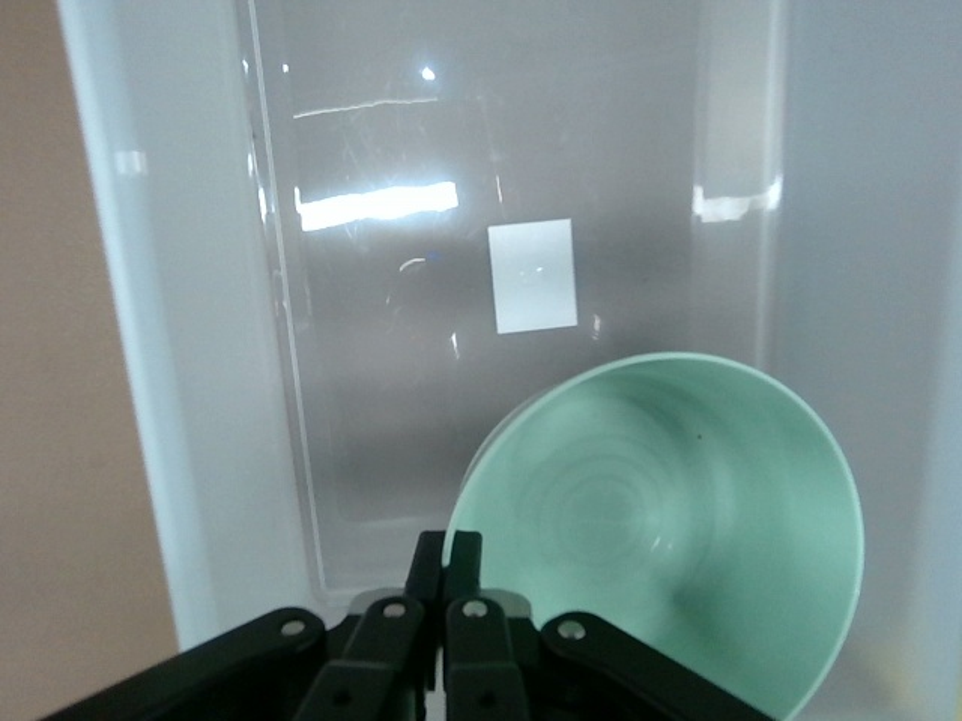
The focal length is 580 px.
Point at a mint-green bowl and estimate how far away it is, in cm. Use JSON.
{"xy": [669, 496], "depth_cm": 22.0}
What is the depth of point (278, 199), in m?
0.238
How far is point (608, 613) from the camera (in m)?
0.216
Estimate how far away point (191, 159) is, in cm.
22.1
